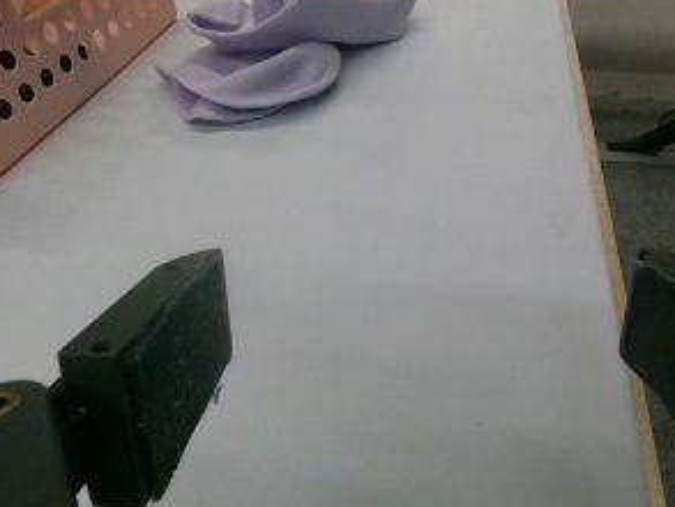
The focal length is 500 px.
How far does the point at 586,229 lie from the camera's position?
0.171 meters

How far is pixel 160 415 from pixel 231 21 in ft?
0.847

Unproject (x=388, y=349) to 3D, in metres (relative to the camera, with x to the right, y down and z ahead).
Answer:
(0.015, 0.028, 0.148)

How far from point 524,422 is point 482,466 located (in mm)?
16

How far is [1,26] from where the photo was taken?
0.229 meters

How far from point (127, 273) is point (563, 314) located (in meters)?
0.149

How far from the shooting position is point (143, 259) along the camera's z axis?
190 millimetres

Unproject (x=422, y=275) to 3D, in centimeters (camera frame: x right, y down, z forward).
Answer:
(2.9, 0.7, 16.6)

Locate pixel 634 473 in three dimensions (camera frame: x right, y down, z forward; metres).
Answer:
(0.072, 0.053, 0.114)

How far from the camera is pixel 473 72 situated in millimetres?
255

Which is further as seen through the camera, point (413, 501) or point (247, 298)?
point (247, 298)

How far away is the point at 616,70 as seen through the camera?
157.4 cm

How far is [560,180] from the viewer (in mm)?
189

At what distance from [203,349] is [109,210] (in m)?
0.147

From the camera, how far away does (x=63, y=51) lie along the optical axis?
263 mm

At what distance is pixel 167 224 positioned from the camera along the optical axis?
20.2 centimetres

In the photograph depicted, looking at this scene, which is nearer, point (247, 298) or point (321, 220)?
point (247, 298)

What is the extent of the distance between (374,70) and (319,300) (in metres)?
0.156

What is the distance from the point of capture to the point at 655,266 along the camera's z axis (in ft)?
0.264

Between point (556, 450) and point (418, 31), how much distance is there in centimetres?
25.5

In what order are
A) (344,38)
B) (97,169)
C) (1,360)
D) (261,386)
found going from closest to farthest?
1. (261,386)
2. (1,360)
3. (97,169)
4. (344,38)

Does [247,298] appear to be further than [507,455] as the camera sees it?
Yes

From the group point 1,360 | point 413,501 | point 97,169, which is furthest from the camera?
point 97,169
